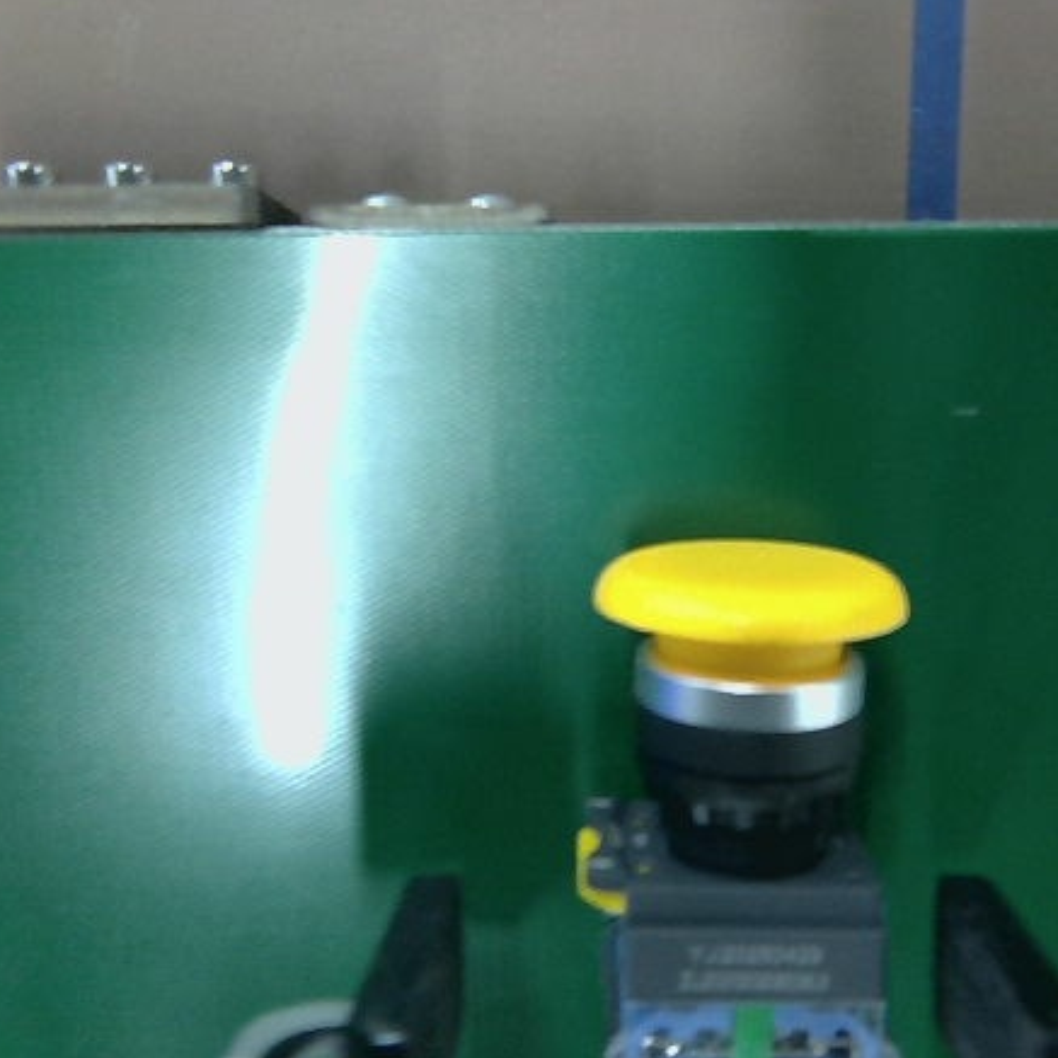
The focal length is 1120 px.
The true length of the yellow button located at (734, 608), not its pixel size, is 0.041 m.
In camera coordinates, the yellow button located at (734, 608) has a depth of 0.143 m.
